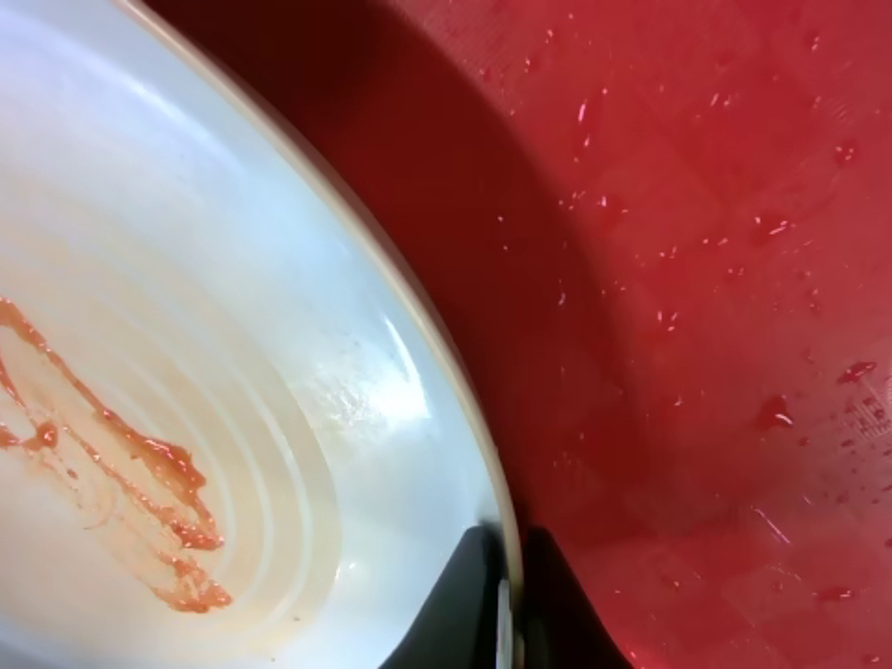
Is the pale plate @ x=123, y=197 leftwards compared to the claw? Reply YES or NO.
YES
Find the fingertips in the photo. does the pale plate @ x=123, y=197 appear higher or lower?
higher
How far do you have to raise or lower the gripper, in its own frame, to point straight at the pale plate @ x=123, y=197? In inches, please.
2.1 up
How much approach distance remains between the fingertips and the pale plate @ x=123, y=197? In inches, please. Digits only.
0.3
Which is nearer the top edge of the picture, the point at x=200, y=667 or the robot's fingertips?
the robot's fingertips
